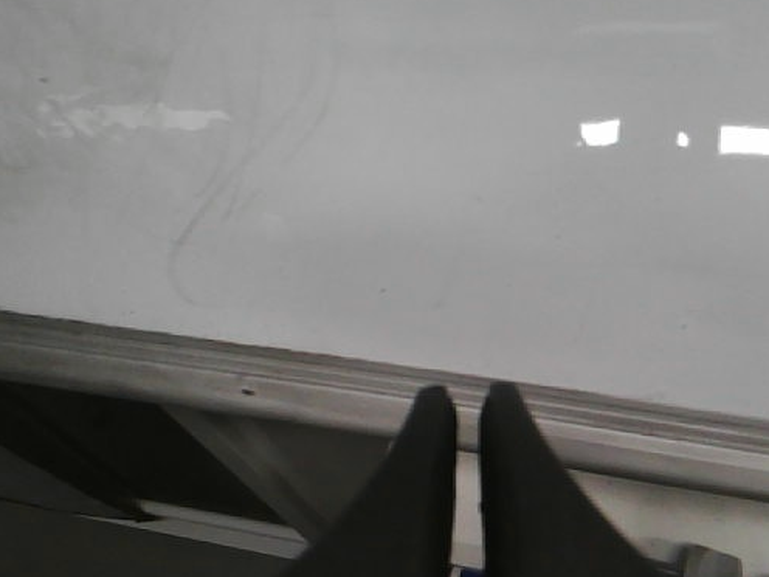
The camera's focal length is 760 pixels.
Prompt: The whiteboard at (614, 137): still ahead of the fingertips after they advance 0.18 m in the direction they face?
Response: Nope.

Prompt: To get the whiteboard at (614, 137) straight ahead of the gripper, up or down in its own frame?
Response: Up.

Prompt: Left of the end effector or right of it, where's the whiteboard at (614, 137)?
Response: right

